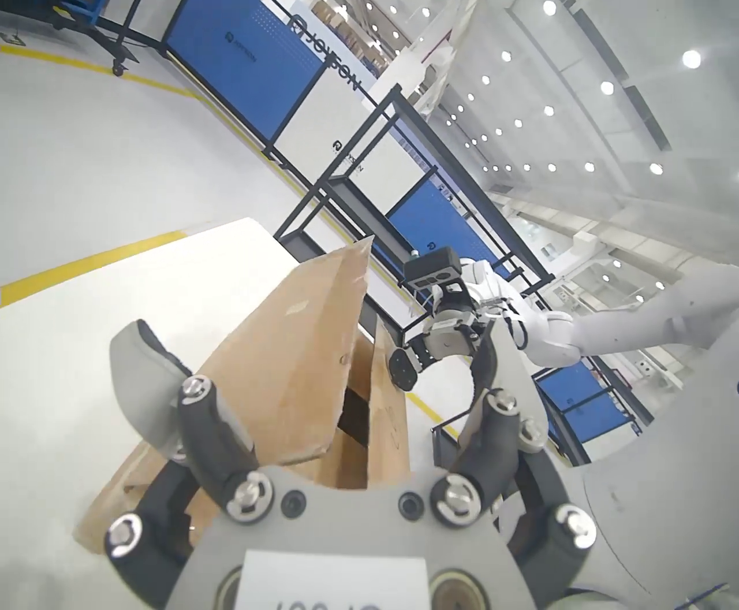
[request] Tell me the distance from the camera to the surface at (314,81). (in feet) Tell me briefly.
[reply] It's 8.1 ft away.
[request] Estimate, in the real 3D scene, the distance from the surface at (314,81) to the surface at (322,167). (in feet) Tell me briefly.
[reply] They're about 2.4 ft apart.
[request] Estimate how far from the lens the surface at (237,475) is. (in feet) Tell me briefly.
[reply] Roughly 0.2 ft from the viewpoint.
[request] What depth would a depth sensor at the camera report for the surface at (144,47) in feet? Tell me briefly.
[reply] It's 7.6 ft away.
[request] Distance from the surface at (144,47) to the surface at (237,475) in feet? Tell me briefly.
[reply] I get 12.7 ft.
